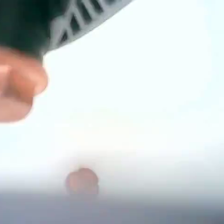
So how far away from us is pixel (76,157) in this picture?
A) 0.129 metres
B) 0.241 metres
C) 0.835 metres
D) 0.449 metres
B) 0.241 metres

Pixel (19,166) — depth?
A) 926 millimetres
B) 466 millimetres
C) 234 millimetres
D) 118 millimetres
C) 234 millimetres

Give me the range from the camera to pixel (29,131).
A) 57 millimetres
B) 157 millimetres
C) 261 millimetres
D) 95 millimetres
C) 261 millimetres

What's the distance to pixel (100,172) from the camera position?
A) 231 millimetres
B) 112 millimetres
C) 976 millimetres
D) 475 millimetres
A) 231 millimetres

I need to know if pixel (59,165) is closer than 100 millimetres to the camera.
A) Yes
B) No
B) No

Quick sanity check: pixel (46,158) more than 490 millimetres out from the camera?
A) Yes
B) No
B) No

